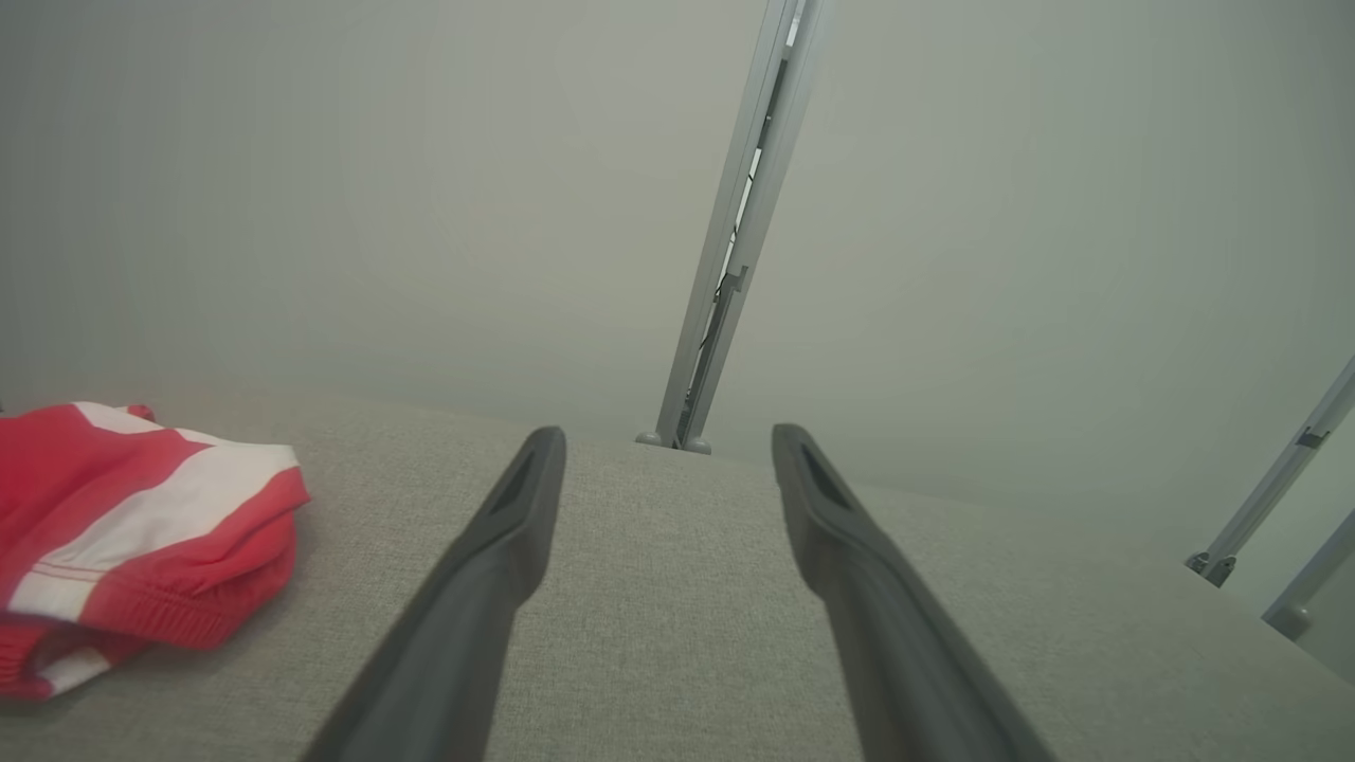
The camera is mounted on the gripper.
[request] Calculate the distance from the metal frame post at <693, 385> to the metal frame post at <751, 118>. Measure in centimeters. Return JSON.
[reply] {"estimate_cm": 35}
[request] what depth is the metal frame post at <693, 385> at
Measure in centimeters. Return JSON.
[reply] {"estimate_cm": 75}
